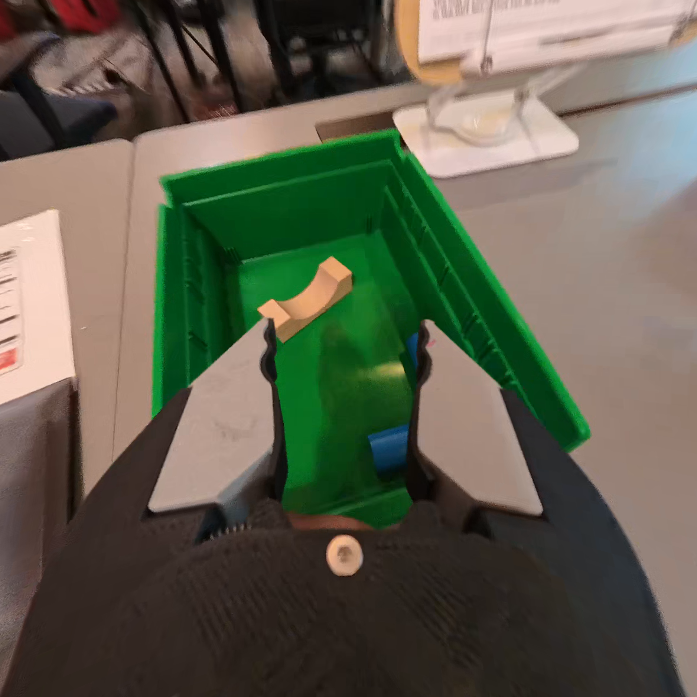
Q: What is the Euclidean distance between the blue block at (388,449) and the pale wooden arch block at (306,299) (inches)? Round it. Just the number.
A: 6
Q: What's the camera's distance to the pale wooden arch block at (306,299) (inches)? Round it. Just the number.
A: 12
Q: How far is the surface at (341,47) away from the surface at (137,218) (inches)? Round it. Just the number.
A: 70
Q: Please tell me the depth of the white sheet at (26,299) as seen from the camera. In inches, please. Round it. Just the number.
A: 13
